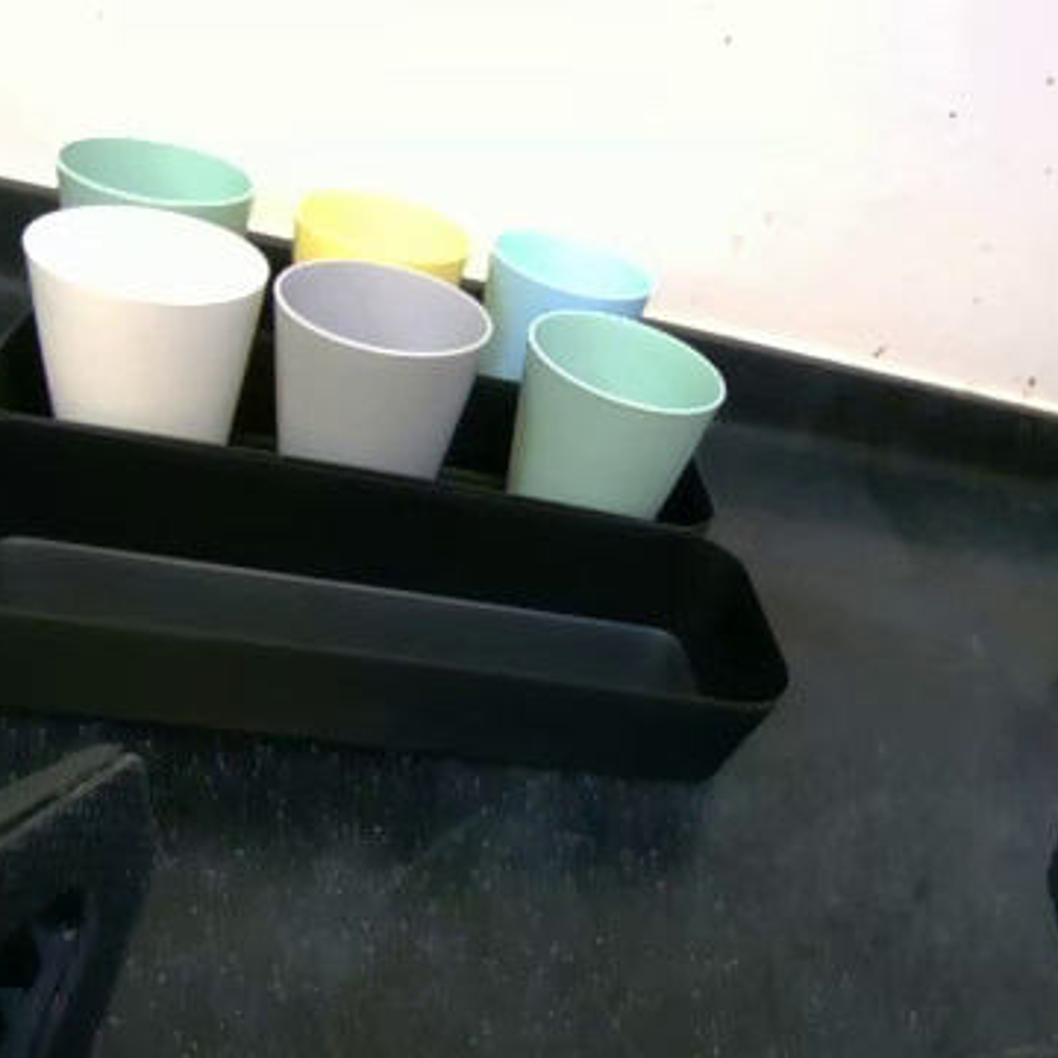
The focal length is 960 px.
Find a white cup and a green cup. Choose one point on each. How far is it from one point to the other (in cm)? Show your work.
White cup: at (166, 304), depth ~ 29.2 cm
Green cup: at (621, 421), depth ~ 32.2 cm
Difference in the image plane ~ 14.6 cm
Depth difference = 32.2 - 29.2 = 3.0 cm
Distance = sqrt(difference in the image plane**2 + depth difference**2) = sqrt(14.6**2 + 3.0**2) = 14.9 cm
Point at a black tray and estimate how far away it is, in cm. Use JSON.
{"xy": [113, 574], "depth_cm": 31.0}
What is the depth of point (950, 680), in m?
0.390
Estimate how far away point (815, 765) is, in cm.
32.6
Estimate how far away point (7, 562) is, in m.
0.300
